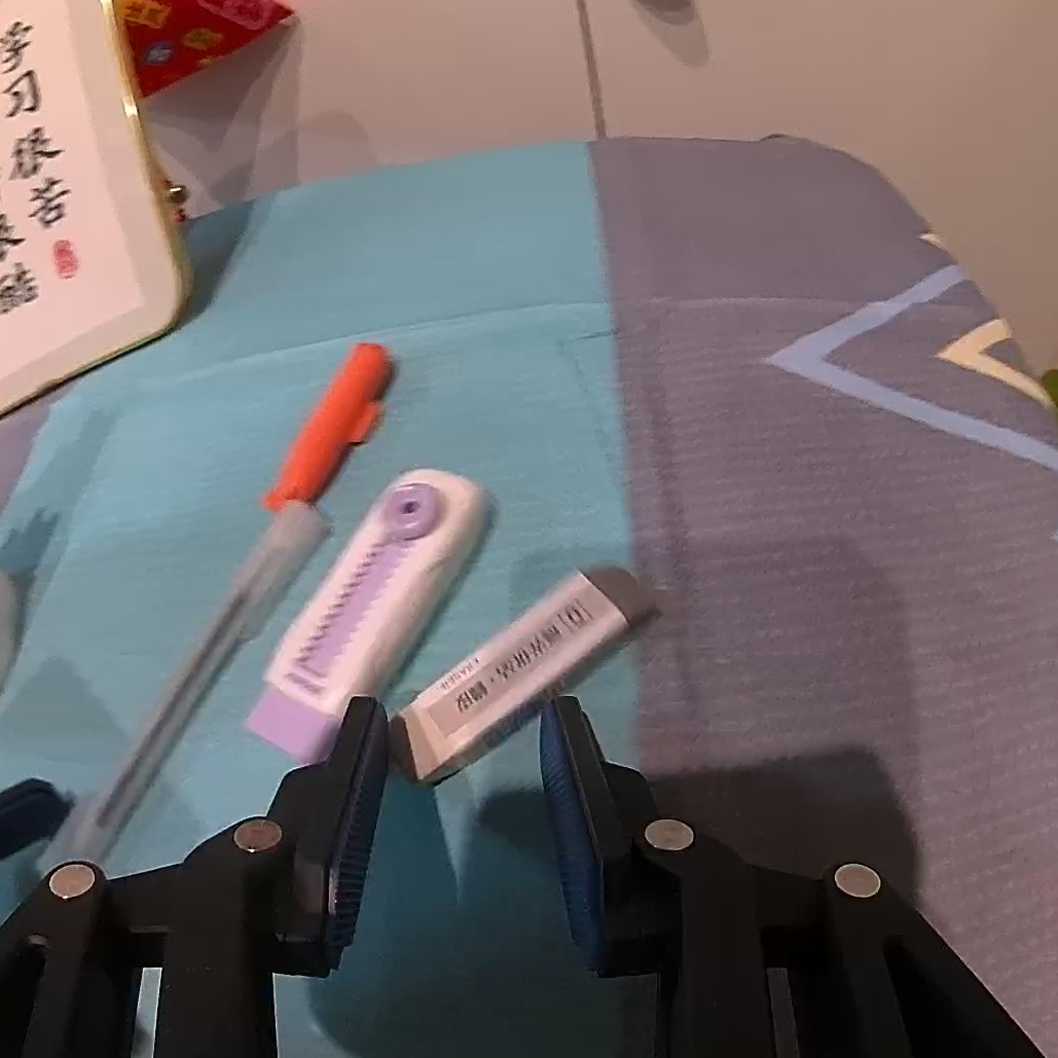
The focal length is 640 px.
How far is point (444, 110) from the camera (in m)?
0.442
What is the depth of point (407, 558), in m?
0.143
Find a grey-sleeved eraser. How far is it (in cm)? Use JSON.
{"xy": [527, 663], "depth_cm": 12.7}
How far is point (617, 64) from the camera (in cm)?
38.1
